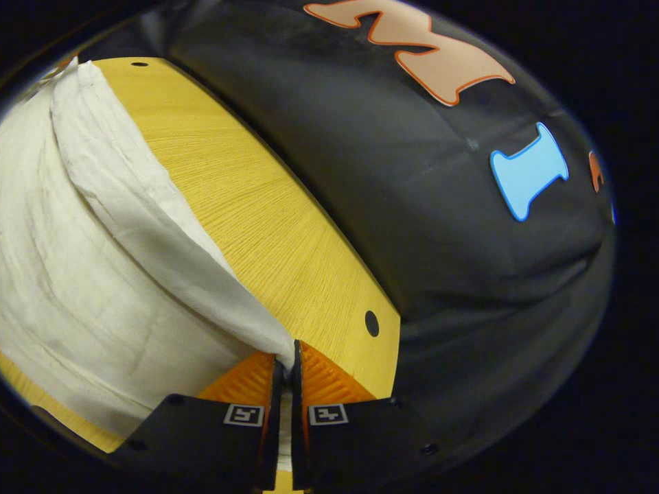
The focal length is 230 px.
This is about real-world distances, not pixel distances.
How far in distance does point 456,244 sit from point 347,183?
28.2 cm

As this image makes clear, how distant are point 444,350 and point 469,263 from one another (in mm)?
341

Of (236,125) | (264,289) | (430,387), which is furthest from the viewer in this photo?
(430,387)

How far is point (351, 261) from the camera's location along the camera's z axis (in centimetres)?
47.5

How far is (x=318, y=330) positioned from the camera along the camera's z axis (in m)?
0.265

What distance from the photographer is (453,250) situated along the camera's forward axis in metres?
0.446

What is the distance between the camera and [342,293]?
366 mm

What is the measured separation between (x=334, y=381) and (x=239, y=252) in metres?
0.179

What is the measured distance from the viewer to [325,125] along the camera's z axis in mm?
370

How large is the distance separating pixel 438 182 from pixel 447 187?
0.91 inches

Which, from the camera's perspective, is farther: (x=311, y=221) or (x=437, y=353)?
(x=437, y=353)

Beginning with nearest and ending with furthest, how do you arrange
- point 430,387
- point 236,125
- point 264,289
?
point 264,289, point 236,125, point 430,387

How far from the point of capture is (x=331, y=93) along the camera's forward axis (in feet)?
1.071

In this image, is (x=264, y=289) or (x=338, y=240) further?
(x=338, y=240)

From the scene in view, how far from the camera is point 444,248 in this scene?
17.66 inches

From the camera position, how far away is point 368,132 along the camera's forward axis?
14.32 inches

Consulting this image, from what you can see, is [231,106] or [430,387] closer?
[231,106]

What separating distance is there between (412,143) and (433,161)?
57 mm

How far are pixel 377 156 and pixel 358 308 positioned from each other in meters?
0.323

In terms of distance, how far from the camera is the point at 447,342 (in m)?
0.561

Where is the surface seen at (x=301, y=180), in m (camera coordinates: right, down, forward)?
(-0.057, -0.167, 0.464)

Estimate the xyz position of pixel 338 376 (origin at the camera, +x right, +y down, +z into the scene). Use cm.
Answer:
(0.8, 7.5, 9.6)

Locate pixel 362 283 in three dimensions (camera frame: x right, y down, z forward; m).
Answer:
(0.072, 0.087, 0.467)
